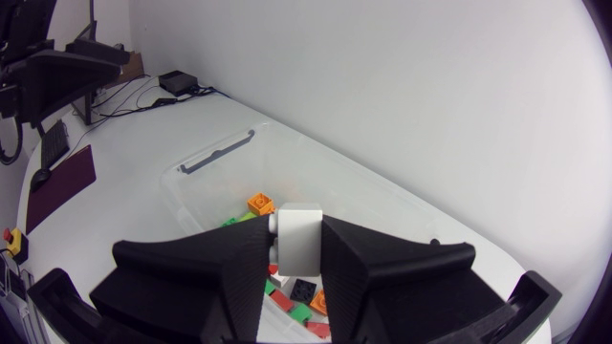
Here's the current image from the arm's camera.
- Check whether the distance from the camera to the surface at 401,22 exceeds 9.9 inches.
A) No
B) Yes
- B) Yes
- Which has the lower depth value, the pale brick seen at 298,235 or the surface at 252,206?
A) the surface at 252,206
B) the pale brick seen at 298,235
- B) the pale brick seen at 298,235
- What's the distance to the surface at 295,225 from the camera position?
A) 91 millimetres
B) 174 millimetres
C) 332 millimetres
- A) 91 millimetres
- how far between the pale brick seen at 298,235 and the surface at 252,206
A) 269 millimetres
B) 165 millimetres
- A) 269 millimetres
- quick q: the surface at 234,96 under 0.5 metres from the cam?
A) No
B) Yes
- A) No
